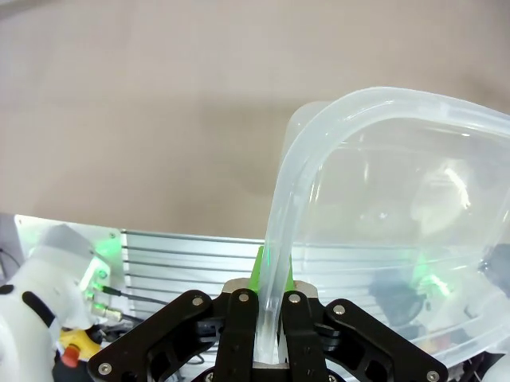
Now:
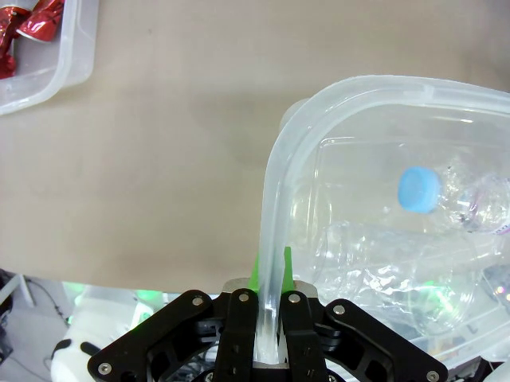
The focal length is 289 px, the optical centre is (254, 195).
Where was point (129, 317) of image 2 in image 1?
[81, 271]
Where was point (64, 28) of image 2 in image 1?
out of view
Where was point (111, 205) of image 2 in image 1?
[68, 117]
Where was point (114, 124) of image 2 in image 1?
[85, 26]
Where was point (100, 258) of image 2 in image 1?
[49, 184]
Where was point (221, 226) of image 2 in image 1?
[188, 145]
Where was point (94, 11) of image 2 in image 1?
out of view
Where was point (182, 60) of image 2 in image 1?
out of view
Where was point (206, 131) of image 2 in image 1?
[182, 32]
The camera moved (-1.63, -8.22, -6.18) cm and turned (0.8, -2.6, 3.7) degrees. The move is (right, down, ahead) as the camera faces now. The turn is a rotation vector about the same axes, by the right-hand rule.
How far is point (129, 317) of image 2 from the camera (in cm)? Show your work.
Match in image 1: (81, 271)
Lens distortion: too large to triangulate
Depth ~ 48.3 cm
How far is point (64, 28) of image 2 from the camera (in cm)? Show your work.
Match in image 1: out of view, so can't triangulate
Depth ~ 17.8 cm
